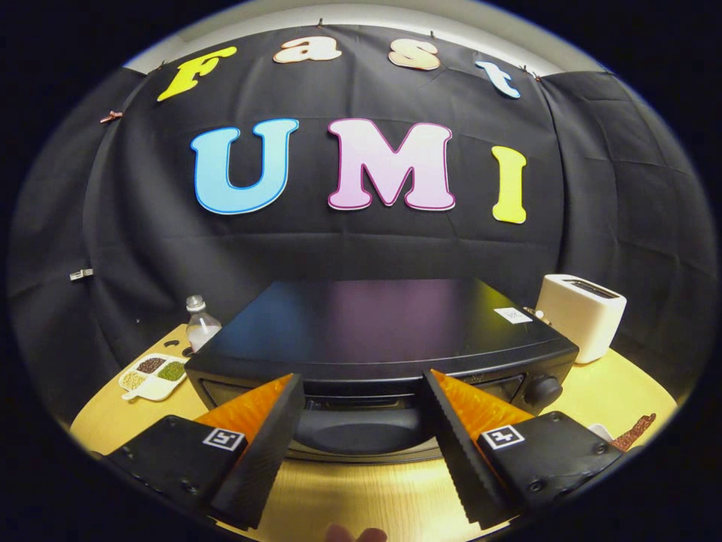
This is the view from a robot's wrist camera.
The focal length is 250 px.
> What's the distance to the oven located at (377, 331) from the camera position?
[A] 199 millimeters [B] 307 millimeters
A
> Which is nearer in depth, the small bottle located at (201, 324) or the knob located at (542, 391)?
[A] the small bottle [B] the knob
B
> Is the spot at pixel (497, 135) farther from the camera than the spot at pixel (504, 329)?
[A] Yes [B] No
A
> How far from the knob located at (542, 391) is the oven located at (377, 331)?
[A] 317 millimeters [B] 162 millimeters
B
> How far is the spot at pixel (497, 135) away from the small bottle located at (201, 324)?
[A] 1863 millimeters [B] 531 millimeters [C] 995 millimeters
C
